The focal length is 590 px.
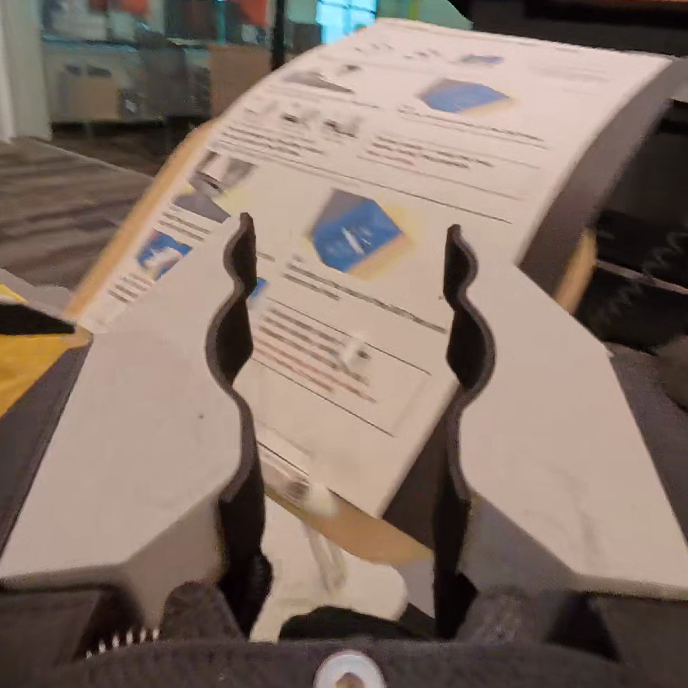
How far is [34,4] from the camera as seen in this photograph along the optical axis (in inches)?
175.38

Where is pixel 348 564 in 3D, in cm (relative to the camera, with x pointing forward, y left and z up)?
(49.4, -0.4, -17.1)

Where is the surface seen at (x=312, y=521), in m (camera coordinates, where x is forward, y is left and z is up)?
(0.322, 0.017, -0.090)

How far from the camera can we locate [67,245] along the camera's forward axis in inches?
113.49

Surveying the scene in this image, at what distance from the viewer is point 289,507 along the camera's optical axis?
32.4 centimetres

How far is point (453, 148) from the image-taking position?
0.38m

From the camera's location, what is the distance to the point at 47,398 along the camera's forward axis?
8.5 centimetres

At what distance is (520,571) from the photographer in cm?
7.0

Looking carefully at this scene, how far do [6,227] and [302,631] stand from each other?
3.20 m

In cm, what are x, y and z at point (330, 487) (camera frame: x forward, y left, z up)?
(31.5, 0.7, -7.1)

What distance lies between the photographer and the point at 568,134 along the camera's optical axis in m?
0.36

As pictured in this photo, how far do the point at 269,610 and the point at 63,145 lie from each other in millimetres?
5252

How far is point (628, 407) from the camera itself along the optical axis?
0.08 m

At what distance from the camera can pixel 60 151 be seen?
14.958 feet
